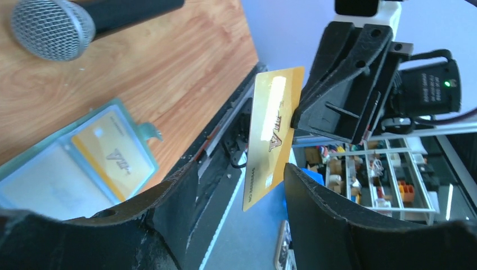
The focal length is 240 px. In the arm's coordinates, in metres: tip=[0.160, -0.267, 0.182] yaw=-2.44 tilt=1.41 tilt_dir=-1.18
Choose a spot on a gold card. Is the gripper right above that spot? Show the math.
Gold card: at (277, 93)
Going straight down, the gripper lands at: (240, 165)
Gap right in the picture ≈ -0.009 m, after correcting for the viewing angle (in raw pixels, the point is right of the landing spot)
Gap up in the picture ≈ 0.039 m
Picture right, in the arm's axes = (cos(yaw), sin(yaw)) = (cos(-2.44), sin(-2.44)) = (-0.764, -0.645)
Picture up, in the arm's axes = (-sin(yaw), cos(yaw)) = (0.645, -0.764)
Move = gap right * picture right + gap up * picture up = -0.009 * (-0.764, -0.645) + 0.039 * (0.645, -0.764) = (0.032, -0.024) m
Target = tip + move = (0.160, -0.267) + (0.032, -0.024) = (0.192, -0.291) m
Length of the move = sqrt(0.032^2 + (-0.024)^2) = 0.040 m
Lined up (within 0.02 m)? 0.040 >= 0.02, so no
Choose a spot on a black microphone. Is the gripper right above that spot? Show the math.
Black microphone: at (57, 25)
Going straight down, the gripper lands at: (240, 165)
Gap right in the picture ≈ -0.066 m
Gap up in the picture ≈ 0.106 m
Picture right, in the arm's axes = (cos(yaw), sin(yaw)) = (cos(-2.44), sin(-2.44)) = (-0.764, -0.645)
Picture up, in the arm's axes = (-sin(yaw), cos(yaw)) = (0.645, -0.764)
Move = gap right * picture right + gap up * picture up = -0.066 * (-0.764, -0.645) + 0.106 * (0.645, -0.764) = (0.119, -0.038) m
Target = tip + move = (0.160, -0.267) + (0.119, -0.038) = (0.279, -0.305) m
Length of the move = sqrt(0.119^2 + (-0.038)^2) = 0.125 m
Lined up (within 0.02 m)? 0.125 >= 0.02, so no
